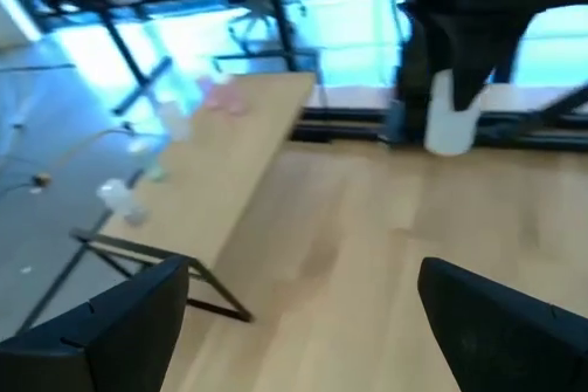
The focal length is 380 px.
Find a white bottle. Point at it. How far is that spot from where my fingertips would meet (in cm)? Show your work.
Where the fingertips would meet: pixel (304, 280), depth ~ 11.0 cm
White bottle: pixel (113, 192), depth ~ 47.2 cm
Ahead = object depth - fingertip depth = 47.2 - 11.0 = 36.2 cm
Right of the fingertips ~ -20.4 cm
Down from the fingertips ~ -4.6 cm
Distance = sqrt(ahead**2 + right**2 + down**2) = sqrt(36.2**2 + (-20.4)**2 + (-4.6)**2) = 41.8 cm
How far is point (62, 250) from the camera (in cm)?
203.0
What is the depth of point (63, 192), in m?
2.39
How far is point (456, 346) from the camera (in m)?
0.09
